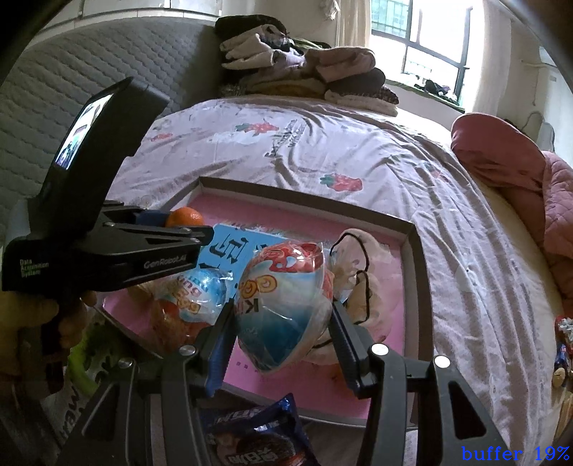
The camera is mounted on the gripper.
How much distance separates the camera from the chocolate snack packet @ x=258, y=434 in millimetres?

81 millimetres

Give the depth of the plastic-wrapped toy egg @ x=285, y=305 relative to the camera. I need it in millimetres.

87 millimetres

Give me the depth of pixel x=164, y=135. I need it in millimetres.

478 millimetres

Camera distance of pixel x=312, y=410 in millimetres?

127 millimetres

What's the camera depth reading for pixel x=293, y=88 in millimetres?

918 millimetres

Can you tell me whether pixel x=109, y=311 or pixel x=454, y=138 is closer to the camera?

pixel x=109, y=311

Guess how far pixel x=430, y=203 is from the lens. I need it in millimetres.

320 millimetres

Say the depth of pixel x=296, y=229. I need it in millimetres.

258 millimetres

